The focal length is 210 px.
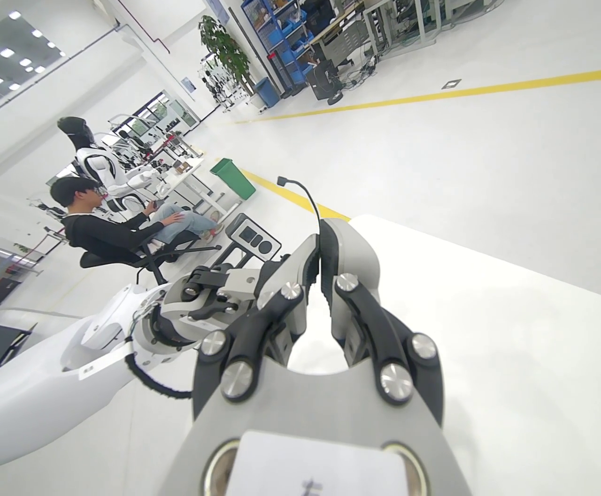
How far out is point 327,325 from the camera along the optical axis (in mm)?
396

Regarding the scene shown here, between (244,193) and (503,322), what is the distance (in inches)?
101.60

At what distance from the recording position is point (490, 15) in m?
2.314

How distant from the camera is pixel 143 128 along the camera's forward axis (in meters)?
4.905

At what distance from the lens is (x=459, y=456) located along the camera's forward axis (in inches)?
9.09

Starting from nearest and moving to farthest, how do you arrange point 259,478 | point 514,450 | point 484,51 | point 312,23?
point 259,478
point 514,450
point 484,51
point 312,23

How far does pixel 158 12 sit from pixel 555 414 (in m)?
7.437

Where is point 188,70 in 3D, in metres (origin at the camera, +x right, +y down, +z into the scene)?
(-3.176, -3.932, 5.107)

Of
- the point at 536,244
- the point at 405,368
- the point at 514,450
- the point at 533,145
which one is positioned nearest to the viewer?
the point at 405,368

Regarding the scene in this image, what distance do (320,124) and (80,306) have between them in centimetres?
408.8

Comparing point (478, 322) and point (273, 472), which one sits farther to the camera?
point (478, 322)

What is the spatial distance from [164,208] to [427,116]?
2.548 metres

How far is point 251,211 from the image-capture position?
7.509ft

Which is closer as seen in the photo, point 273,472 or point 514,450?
point 273,472

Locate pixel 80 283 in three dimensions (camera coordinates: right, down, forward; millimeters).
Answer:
(-3820, 830, 3372)

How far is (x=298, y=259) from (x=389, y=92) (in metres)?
2.954

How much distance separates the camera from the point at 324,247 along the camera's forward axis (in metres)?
0.114

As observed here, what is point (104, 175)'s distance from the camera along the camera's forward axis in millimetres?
1891

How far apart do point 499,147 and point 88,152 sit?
3163 mm

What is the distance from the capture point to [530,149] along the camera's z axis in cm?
114.4

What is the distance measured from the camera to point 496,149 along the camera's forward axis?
4.111ft

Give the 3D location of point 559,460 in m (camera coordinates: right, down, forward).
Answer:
(0.233, 0.221, 0.197)

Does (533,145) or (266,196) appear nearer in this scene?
(533,145)
